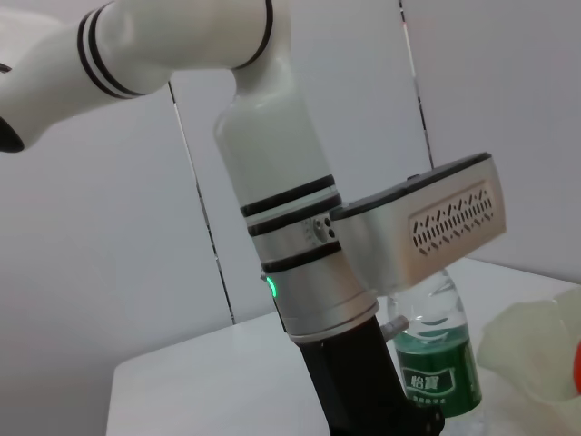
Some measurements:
Question: For point (x=319, y=334) and point (x=295, y=390), which is farther from the camera? Return JSON.
Answer: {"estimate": "point (x=295, y=390)"}

Question: Could you estimate how far point (x=532, y=271) is from the camera in inches? Return JSON.
Answer: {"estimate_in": 31.4}

Question: Less than 21 inches from the camera: is that where point (x=23, y=225) is? Return JSON.
Answer: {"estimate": false}

Question: If I'm looking through this camera, how far away is point (x=201, y=26) in inches? Return JSON.
Answer: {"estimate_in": 11.7}

